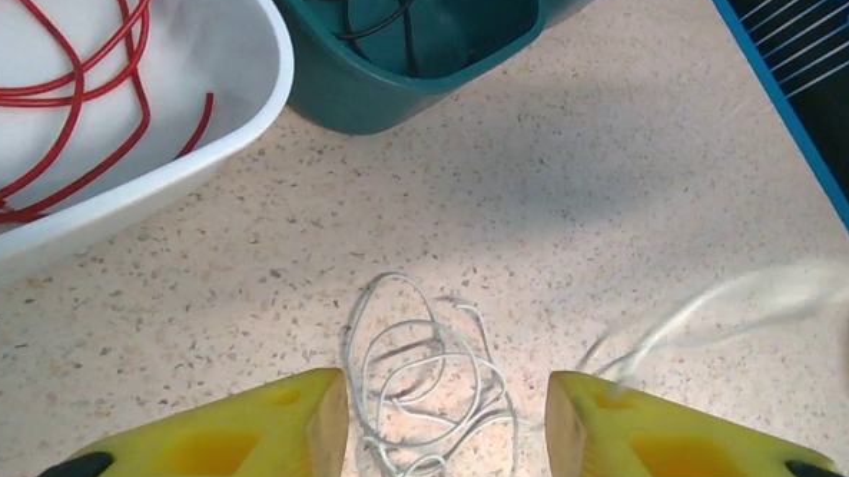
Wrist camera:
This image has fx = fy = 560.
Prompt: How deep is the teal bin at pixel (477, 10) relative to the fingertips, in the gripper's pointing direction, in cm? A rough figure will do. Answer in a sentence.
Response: The teal bin at pixel (477, 10) lies ahead of the gripper tips, along the gripper axis, by 29 cm.

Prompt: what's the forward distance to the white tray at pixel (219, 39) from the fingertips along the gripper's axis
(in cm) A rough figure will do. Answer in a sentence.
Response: Along where the gripper points, the separation between its tips and the white tray at pixel (219, 39) is 17 cm.

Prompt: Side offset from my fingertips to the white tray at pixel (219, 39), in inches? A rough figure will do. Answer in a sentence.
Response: Compared with the fingertips, the white tray at pixel (219, 39) sits off to the side by 4 in left.

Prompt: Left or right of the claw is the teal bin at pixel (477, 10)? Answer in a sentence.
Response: To line up with the teal bin at pixel (477, 10), the gripper must shift right.

